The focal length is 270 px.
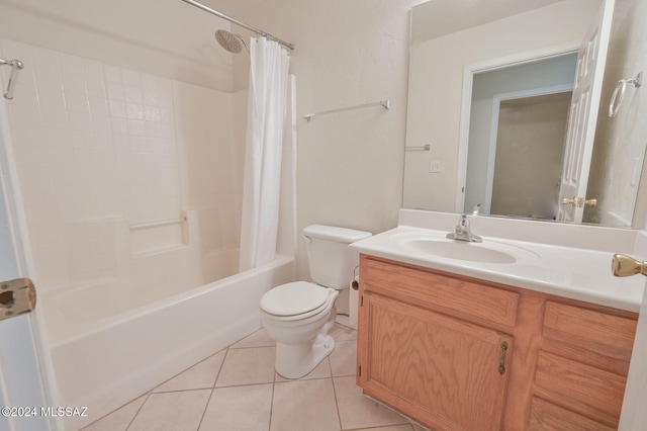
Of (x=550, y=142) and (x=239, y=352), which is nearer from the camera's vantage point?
(x=550, y=142)

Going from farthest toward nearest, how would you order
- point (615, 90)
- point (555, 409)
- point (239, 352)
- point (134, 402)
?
point (239, 352) > point (134, 402) > point (615, 90) > point (555, 409)

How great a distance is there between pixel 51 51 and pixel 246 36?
4.05ft

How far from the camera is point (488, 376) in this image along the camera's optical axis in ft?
2.95

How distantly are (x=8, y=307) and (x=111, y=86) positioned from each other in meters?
1.92

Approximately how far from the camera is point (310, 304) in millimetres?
1384

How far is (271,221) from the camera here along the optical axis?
1.98m

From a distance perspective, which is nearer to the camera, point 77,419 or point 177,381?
point 77,419

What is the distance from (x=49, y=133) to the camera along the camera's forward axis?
159 centimetres

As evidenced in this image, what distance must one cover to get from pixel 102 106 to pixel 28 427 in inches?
76.6

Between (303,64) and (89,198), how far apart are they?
1.66m

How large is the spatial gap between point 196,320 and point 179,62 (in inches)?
75.7

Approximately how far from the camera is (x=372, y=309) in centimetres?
116

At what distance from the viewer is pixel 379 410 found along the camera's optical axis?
1.27 meters

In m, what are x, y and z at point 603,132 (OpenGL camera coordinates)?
(1.08, 0.32, -1.05)

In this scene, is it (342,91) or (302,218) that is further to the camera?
(302,218)

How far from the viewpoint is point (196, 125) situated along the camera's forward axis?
89.1 inches

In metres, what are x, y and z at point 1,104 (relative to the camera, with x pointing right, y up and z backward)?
(-0.51, 0.17, -0.43)

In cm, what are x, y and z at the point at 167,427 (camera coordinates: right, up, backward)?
(-67, -91, -117)

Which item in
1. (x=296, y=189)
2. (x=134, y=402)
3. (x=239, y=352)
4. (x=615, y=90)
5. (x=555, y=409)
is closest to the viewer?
(x=555, y=409)

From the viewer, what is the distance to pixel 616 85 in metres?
1.02

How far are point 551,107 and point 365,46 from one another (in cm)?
99

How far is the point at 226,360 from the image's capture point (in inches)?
62.2
